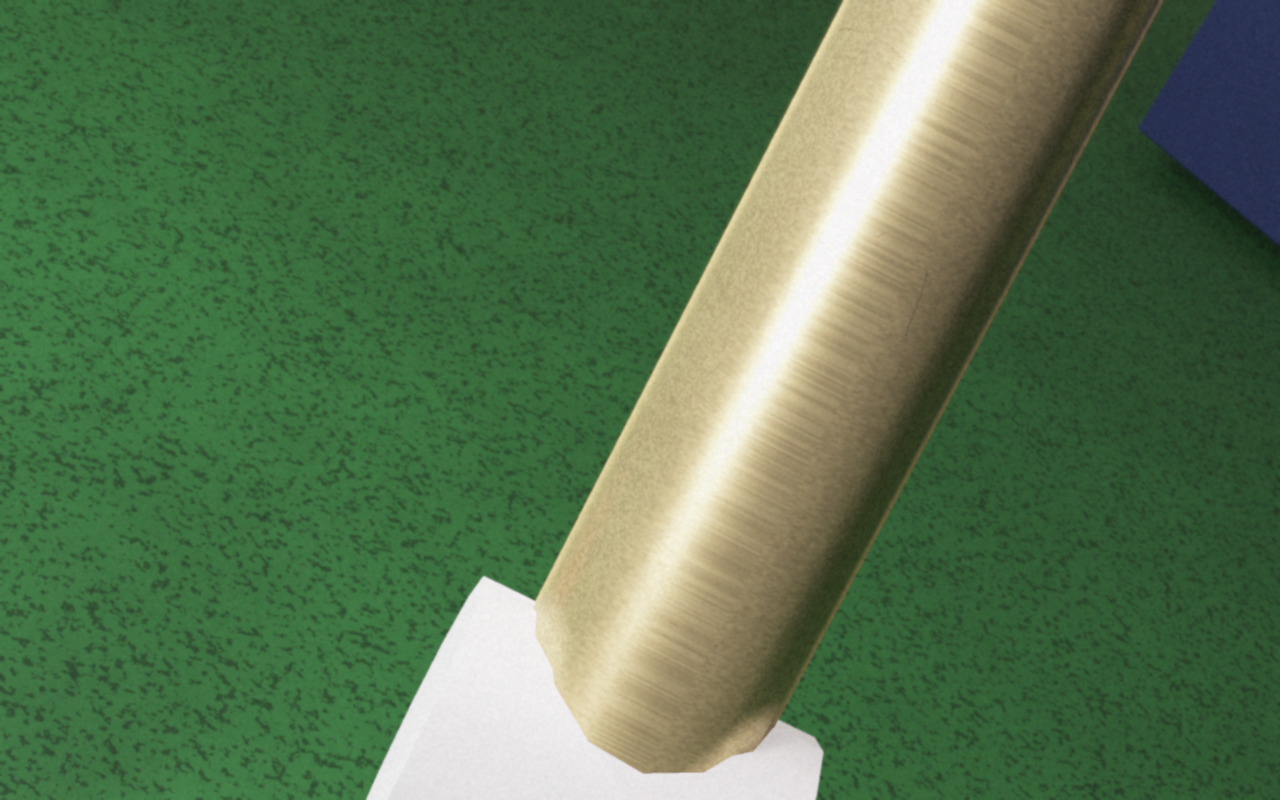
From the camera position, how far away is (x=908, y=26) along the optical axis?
45.3 centimetres

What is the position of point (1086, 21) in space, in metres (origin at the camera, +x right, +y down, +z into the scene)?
(0.068, -0.058, 0.451)

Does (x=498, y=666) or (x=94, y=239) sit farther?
(x=94, y=239)

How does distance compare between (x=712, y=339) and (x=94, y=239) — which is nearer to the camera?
(x=712, y=339)

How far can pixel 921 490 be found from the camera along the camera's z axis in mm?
1093

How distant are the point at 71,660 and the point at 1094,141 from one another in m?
0.819

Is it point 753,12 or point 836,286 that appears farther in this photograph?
point 753,12

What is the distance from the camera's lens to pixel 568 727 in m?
0.473

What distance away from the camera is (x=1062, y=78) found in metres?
0.453

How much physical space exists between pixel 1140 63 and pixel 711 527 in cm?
120.7

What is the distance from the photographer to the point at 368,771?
81.0 centimetres

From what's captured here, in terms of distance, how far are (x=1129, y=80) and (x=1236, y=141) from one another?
16.1cm

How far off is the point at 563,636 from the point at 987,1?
122 mm

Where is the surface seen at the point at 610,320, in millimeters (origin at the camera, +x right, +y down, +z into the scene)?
(-11, -29, 1092)

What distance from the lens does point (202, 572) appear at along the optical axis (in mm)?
851

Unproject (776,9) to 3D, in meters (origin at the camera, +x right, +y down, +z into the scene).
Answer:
(0.067, -0.191, 1.438)

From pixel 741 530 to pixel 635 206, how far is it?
0.725 meters

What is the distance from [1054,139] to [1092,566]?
663mm

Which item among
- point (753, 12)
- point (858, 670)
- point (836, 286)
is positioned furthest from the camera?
point (753, 12)

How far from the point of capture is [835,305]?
45.8 cm

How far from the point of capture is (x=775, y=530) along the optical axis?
1.524 ft

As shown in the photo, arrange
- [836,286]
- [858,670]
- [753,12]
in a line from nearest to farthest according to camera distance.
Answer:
[836,286], [858,670], [753,12]

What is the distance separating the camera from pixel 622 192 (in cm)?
118.8
